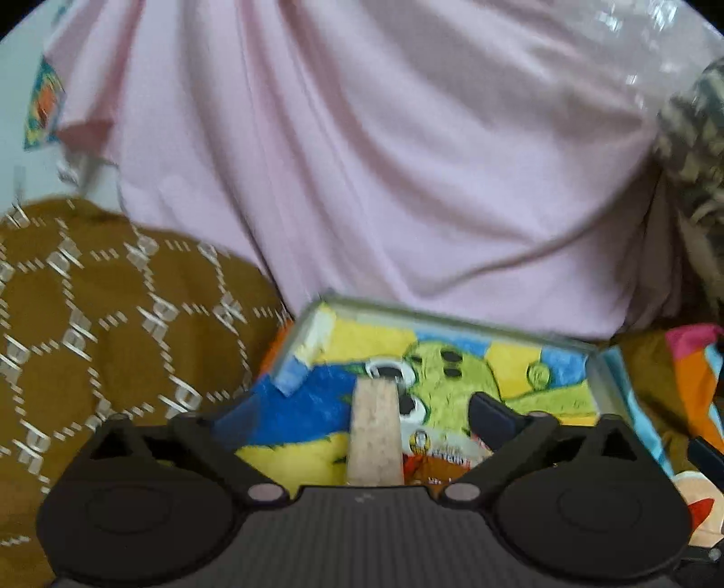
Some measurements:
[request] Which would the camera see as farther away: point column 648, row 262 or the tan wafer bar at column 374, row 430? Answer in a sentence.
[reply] Between point column 648, row 262 and the tan wafer bar at column 374, row 430, the one lying at greater depth is point column 648, row 262.
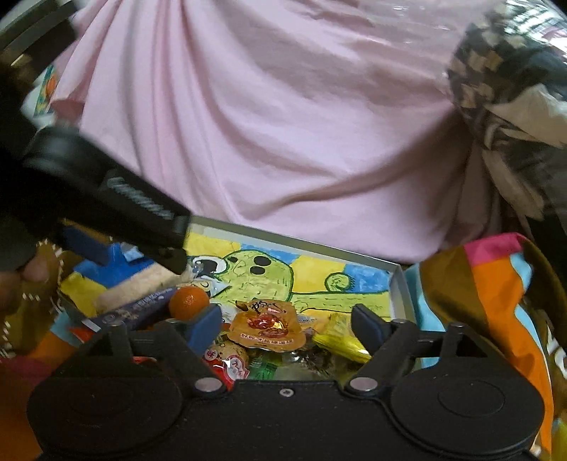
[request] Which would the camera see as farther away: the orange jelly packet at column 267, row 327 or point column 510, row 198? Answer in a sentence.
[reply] Between the orange jelly packet at column 267, row 327 and point column 510, row 198, the one lying at greater depth is point column 510, row 198.
